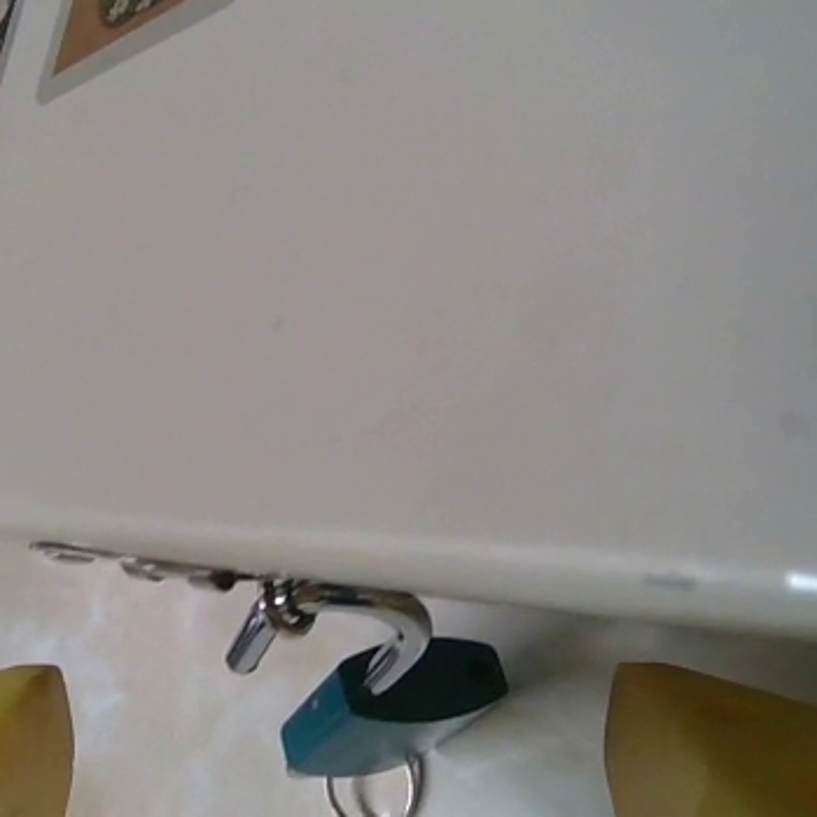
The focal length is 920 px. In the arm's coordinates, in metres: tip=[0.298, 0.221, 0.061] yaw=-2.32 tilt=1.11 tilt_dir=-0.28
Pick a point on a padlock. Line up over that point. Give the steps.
Padlock: at (397, 708)
Spot straight below the gripper: (580, 742)
Error right in the image ≈ -0.013 m
Error up in the image ≈ 0.004 m
Image right, in the arm's axes = (cos(yaw), sin(yaw)) = (cos(-2.32), sin(-2.32)) = (-0.681, -0.732)
Image up, in the arm's axes = (-sin(yaw), cos(yaw)) = (0.732, -0.681)
Move = error right * image right + error up * image up = -0.013 * (-0.681, -0.732) + 0.004 * (0.732, -0.681) = (0.012, 0.007) m
Target = tip + move = (0.298, 0.221) + (0.012, 0.007) = (0.310, 0.228) m
Distance to move = sqrt(0.012^2 + 0.007^2) = 0.014 m
Lined up before the move (within 0.02 m)? 0.014 < 0.02, so yes
